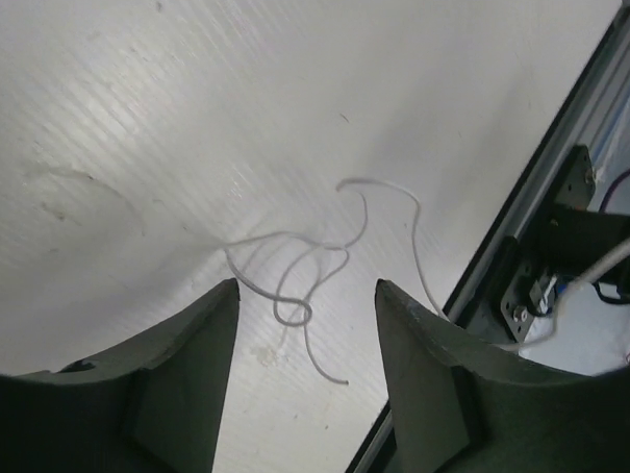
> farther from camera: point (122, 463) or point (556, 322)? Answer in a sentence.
Point (556, 322) is further away.
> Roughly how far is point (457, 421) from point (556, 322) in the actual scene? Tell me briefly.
Roughly 0.424m in a straight line.
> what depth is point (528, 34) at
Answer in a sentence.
The depth is 0.325m.
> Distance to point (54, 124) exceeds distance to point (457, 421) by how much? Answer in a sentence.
It's 0.071m deeper.
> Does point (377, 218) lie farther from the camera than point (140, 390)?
yes
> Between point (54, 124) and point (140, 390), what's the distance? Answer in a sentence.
I'd say 0.116m.
